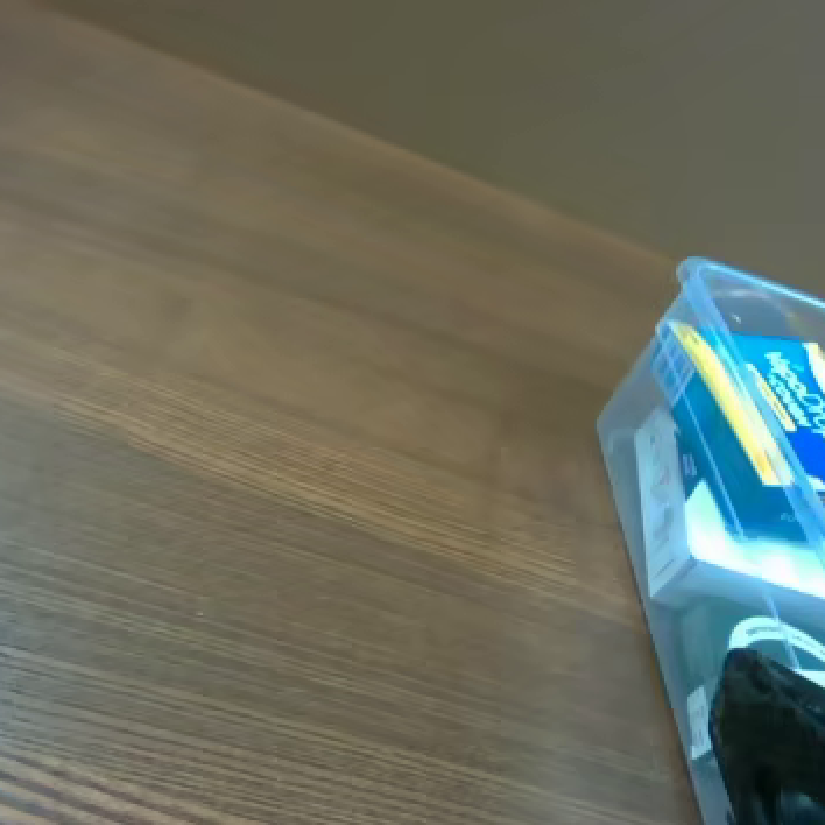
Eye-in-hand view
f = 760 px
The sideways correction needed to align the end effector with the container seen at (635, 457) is 136 mm to the right.
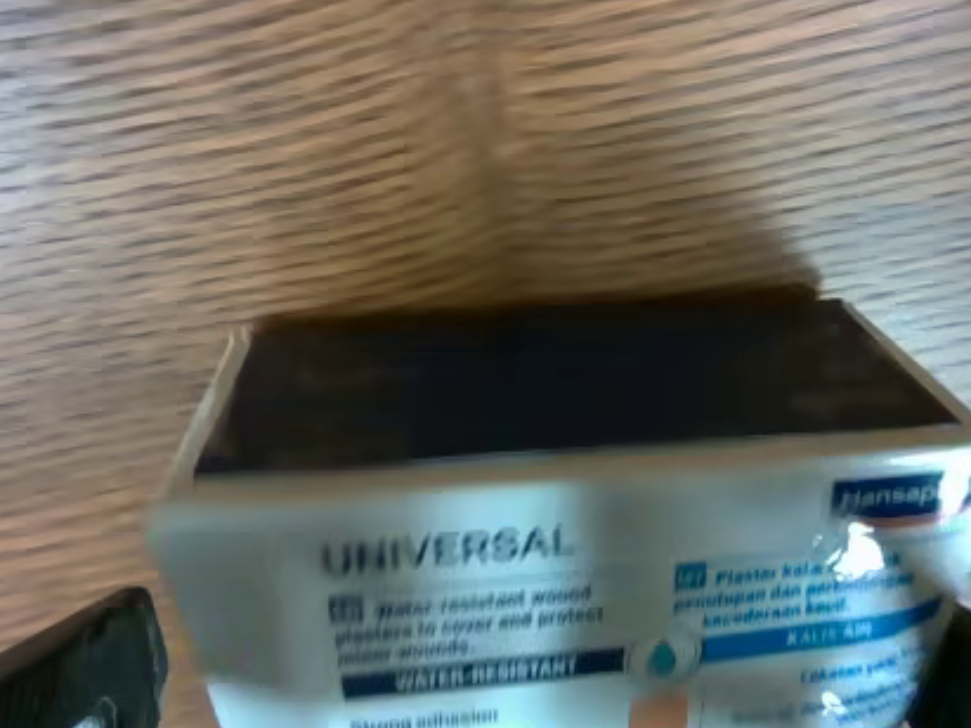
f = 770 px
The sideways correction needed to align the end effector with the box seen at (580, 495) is 3 mm to the right.
